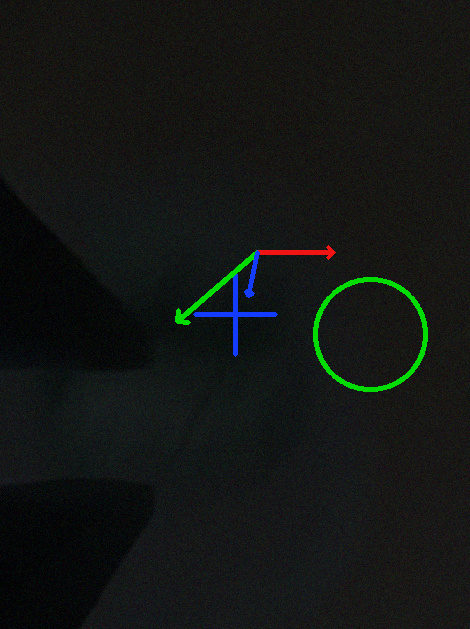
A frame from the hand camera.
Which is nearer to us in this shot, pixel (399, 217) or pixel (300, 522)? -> Pixel (399, 217)
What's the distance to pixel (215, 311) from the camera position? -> 19.7 centimetres
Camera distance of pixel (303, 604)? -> 22.2 centimetres
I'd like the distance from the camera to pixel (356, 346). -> 19.5 centimetres
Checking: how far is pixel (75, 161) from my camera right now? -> 18.9 centimetres
